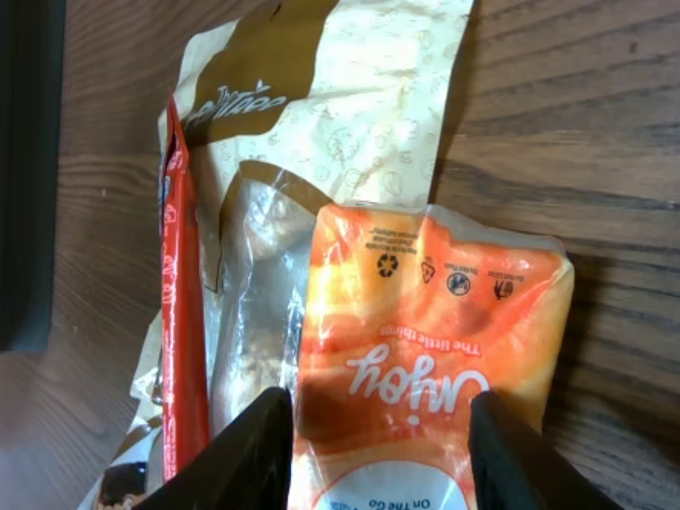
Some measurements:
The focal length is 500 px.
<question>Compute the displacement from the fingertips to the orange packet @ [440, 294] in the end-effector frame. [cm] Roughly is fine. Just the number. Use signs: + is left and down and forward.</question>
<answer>(-1, -2, 1)</answer>
